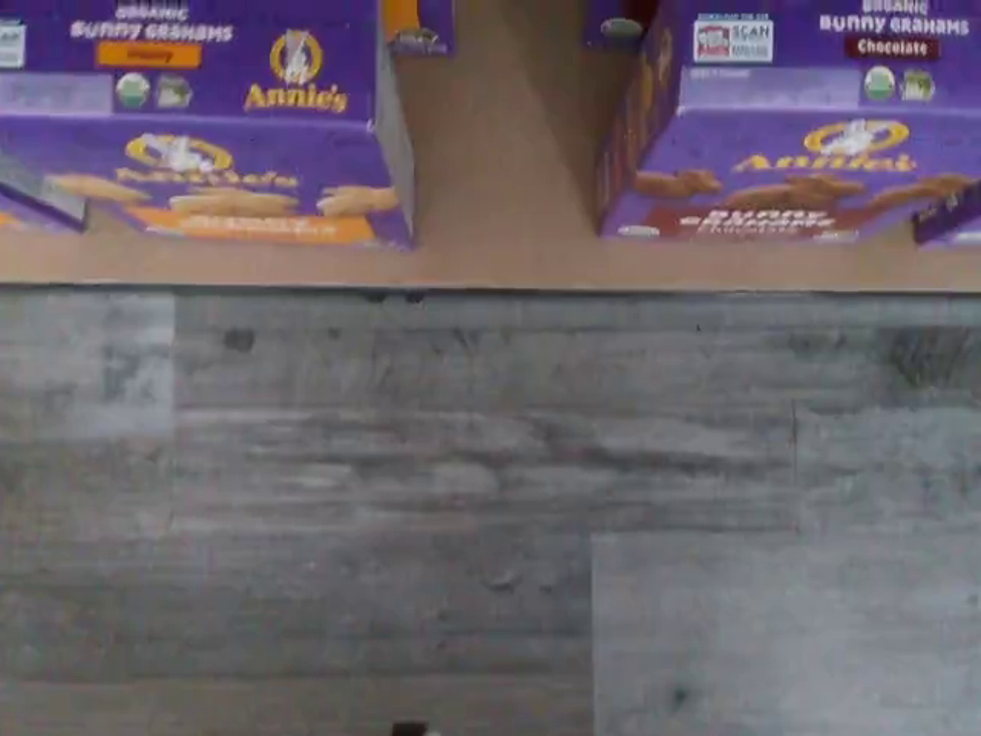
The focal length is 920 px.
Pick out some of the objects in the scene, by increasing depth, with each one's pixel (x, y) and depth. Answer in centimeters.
purple cracker box: [282, 121], 28.8 cm
purple cracker box: [826, 120], 30.3 cm

